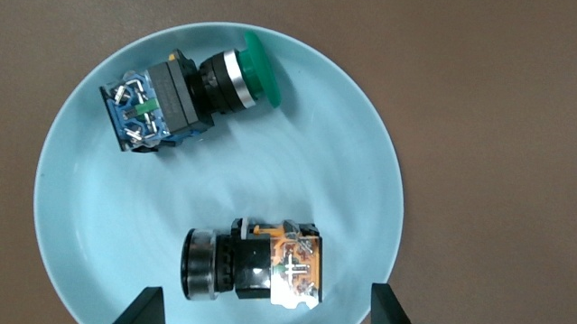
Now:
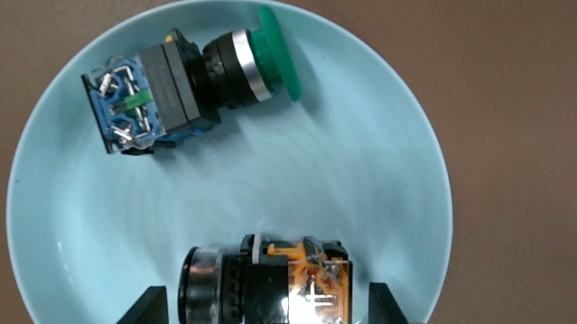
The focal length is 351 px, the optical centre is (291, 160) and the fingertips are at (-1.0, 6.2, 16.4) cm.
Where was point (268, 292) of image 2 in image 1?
[254, 263]
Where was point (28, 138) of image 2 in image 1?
[52, 138]
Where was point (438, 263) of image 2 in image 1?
[392, 240]
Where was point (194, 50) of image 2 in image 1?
[192, 65]
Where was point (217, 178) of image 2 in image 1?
[210, 171]
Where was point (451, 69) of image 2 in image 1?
[404, 81]
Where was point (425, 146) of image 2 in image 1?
[382, 145]
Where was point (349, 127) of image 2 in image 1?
[321, 129]
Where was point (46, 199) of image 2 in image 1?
[66, 191]
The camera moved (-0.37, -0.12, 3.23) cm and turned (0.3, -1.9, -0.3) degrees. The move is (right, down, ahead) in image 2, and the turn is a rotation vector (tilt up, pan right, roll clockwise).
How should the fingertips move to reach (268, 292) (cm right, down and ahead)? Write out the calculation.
Same point in image 1: (254, 263)
Lens distortion: small
Corrected for the turn = (254, 263) rotated by (-0.3, 1.9, 0.3) degrees = (265, 265)
Shift in y = 265 - 292 = -27 px
Pixels from centre = 265 - 160 = 105 px
Depth = (focal length * move down - pixels from centre * move ahead) / shift = (351 * (-0.12) - 105 * 3.23) / (-27) = (-42.12 - 339.15) / (-27) = -381.27 / (-27) = 14.1 cm
Right of the camera = (x - centre x) * depth / focal length = (268 - 291) * 14.1 / 351 = -0.9 cm
Down from the camera = (y - centre y) * depth / focal length = (292 - 160) * 14.1 / 351 = 5.3 cm
From the fingertips = (right, down, depth) - fingertips = (-0.9, 5.3, 14.1) - (-1.0, 6.2, 16.4) = (0.1, -0.9, -2.3) cm
Between the fingers? maybe
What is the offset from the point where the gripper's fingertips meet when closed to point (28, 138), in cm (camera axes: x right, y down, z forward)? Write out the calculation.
Same point in image 1: (52, 138)
Lens distortion: small
Corrected for the turn = (52, 138) rotated by (-0.3, 1.9, 0.3) degrees = (69, 139)
Shift in x = 69 - 28 = 41 px
Pixels from centre = 69 - 291 = -222 px
Depth = (focal length * move right - pixels from centre * move ahead) / shift = (351 * (-0.37) - (-222) * 3.23) / 41 = (-129.87 - (-717.06)) / 41 = 587.19 / 41 = 14.3 cm
Right of the camera ~ -10.9 cm
Down from the camera ~ -0.9 cm
From the fingertips = (right, down, depth) - fingertips = (-10.9, -0.9, 14.3) - (-1.0, 6.2, 16.4) = (-9.9, -7.1, -2.1) cm
Between the fingers? no
